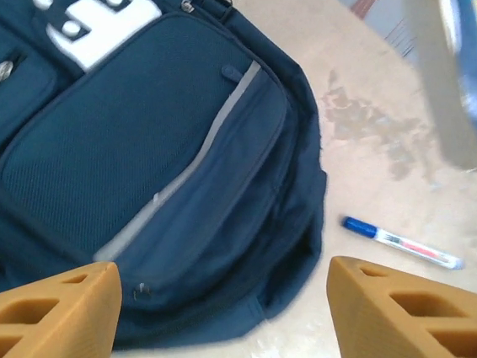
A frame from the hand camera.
gripper advance to level with the marker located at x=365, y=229: 200 mm
finger-to-backpack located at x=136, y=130 gap: 181 mm
gripper lateral delta to the marker: right: 143 mm
